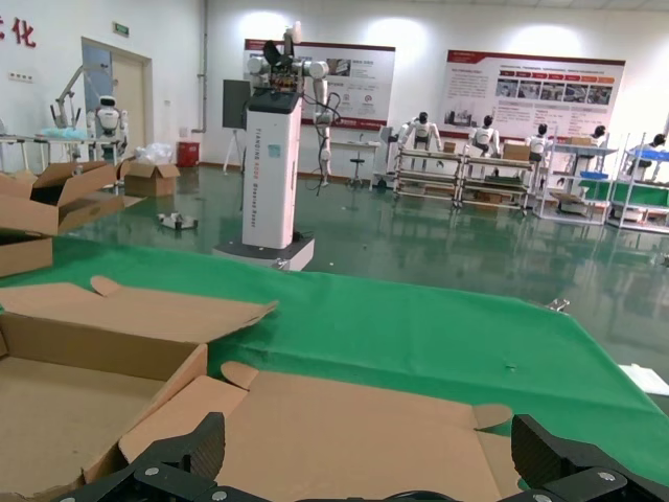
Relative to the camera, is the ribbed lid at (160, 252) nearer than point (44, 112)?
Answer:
Not in view.
Where in the image do you see any lid, and how far from the camera (in centimeters)?
Answer:
(346, 419), 41 centimetres
Going by depth from the camera, is point (506, 215) the nearer one relative to point (366, 158)?
Answer:
Yes.
